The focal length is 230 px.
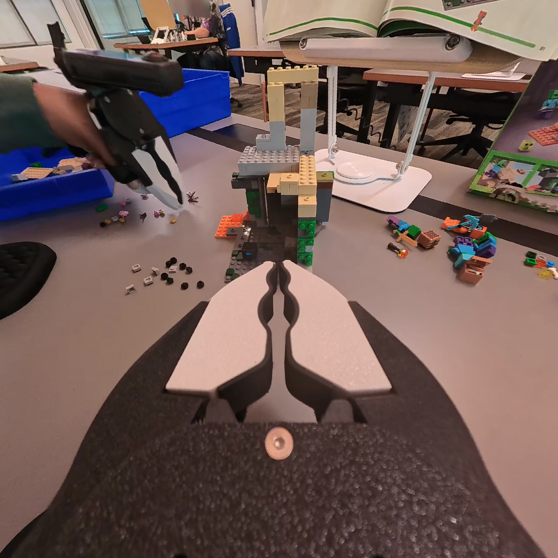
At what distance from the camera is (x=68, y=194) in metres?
0.38

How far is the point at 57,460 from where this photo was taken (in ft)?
0.53

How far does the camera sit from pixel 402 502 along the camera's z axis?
0.04 metres

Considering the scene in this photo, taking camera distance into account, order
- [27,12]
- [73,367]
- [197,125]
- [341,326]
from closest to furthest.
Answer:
1. [341,326]
2. [73,367]
3. [197,125]
4. [27,12]

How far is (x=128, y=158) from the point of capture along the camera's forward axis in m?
0.28

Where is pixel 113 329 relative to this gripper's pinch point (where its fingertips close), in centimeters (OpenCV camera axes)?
(-16.2, 5.8, 8.5)

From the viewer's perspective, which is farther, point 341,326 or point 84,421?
point 84,421

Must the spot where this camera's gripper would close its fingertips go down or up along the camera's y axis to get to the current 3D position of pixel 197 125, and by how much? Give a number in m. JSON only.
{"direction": "up", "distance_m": 0.422}

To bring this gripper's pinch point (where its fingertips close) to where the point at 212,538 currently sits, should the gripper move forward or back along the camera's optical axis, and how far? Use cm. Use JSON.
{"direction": "back", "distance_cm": 10.6}

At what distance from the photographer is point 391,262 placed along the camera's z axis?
0.892ft

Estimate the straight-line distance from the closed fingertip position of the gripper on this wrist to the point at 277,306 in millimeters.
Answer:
101

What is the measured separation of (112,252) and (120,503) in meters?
0.34

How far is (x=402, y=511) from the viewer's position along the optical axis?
0.04 m

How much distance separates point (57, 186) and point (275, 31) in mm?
403

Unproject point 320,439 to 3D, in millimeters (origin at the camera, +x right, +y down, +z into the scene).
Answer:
(9, 34, 50)

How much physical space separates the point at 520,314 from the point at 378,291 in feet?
0.41

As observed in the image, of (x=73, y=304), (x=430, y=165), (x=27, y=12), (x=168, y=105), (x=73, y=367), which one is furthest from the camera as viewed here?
(x=27, y=12)

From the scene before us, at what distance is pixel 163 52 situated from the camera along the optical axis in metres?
2.71

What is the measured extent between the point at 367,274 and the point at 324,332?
0.655 ft

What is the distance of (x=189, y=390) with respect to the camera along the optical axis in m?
0.06

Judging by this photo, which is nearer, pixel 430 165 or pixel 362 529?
pixel 362 529

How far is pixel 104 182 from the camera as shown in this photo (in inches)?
15.06

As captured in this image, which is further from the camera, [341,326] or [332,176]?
[332,176]

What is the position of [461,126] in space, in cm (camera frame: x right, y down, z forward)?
(196.7, -164.1, 252.5)

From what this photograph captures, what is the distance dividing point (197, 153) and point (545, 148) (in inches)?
22.93

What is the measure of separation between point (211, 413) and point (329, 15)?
423 mm

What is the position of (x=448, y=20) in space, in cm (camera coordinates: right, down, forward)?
(15.7, -23.8, 21.6)
